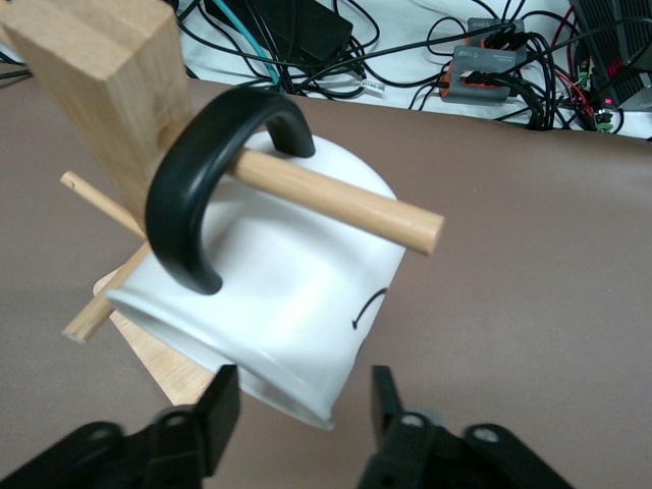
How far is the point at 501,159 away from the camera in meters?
0.530

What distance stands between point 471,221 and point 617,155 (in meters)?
0.281

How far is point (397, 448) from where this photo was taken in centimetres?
9.9

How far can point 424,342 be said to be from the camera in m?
0.430

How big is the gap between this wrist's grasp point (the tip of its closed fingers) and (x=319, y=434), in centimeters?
24.6

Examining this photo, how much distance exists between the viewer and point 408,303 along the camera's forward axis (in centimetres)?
44.0

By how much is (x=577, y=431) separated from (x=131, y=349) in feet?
1.563

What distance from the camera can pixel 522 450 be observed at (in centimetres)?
10.0

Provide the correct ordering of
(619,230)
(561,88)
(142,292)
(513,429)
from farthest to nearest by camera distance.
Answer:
(561,88) > (619,230) > (513,429) > (142,292)

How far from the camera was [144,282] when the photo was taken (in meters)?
0.122

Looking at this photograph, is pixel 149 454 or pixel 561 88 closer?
pixel 149 454

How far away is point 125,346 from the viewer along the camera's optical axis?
37.1 cm

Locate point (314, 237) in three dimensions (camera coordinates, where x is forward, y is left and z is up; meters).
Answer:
(0.128, 0.005, 0.004)

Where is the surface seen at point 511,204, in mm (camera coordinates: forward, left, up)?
(510, -237, 58)

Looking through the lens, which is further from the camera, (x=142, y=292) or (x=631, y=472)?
(x=631, y=472)

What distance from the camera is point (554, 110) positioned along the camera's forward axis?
0.563m

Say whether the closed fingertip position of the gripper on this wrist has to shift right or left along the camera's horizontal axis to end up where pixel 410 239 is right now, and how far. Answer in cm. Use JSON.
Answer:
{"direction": "right", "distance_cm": 2.8}

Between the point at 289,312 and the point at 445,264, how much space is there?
0.375 m

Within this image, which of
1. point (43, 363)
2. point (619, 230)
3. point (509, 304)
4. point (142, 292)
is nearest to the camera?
point (142, 292)

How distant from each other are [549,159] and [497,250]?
0.570ft

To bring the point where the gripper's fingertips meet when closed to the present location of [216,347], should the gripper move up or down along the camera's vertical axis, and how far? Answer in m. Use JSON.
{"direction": "up", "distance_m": 0.034}

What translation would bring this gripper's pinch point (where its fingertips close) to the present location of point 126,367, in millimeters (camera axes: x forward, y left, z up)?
(201, 178, -48)

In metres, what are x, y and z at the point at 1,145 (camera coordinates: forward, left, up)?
(0.406, 0.340, 0.108)

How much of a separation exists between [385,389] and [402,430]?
0.087 feet

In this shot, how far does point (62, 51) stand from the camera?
8.1 centimetres

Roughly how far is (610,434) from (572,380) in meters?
0.068

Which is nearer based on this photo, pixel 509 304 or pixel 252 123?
pixel 252 123
